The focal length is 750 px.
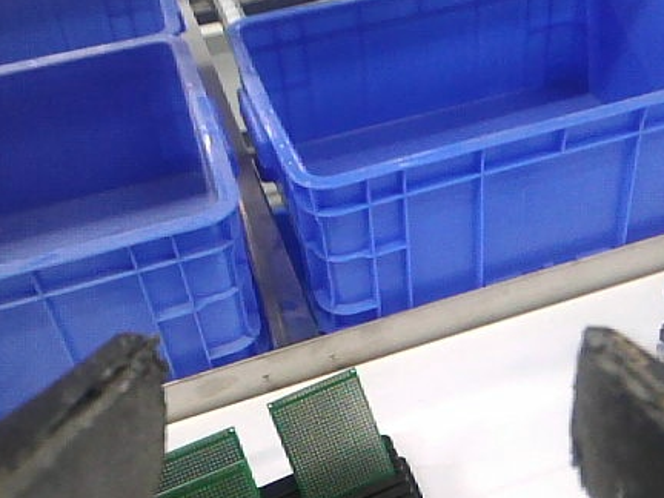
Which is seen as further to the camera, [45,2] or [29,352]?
[45,2]

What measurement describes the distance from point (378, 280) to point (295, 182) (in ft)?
0.396

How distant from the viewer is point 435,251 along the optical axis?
0.611 meters

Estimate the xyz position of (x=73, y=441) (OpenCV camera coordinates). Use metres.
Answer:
(-0.028, 0.021, 0.086)

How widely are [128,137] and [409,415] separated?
1.399 feet

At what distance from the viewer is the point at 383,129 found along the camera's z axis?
2.840 ft

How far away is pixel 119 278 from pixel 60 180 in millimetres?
324

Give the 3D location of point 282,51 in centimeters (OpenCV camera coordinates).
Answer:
(-5.3, -20.8, 78.7)

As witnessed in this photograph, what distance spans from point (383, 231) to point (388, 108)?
0.319 metres

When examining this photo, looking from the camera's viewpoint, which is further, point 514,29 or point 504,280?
point 514,29

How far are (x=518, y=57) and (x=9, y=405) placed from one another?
25.23 inches

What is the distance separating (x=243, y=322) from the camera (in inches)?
23.63

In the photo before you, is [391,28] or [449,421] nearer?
[449,421]

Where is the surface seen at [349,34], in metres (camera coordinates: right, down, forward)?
(0.019, -0.230, 0.796)

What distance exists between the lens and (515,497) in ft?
1.657

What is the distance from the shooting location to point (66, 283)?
1.716 feet

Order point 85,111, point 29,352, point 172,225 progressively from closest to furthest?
1. point 172,225
2. point 29,352
3. point 85,111

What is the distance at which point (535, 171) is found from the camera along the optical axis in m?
0.588

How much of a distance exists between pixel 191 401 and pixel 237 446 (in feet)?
0.530

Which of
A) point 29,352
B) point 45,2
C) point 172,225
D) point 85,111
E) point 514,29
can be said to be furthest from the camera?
point 45,2

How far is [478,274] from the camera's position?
0.639 m

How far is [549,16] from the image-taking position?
33.51 inches

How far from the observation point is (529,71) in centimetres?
88.6
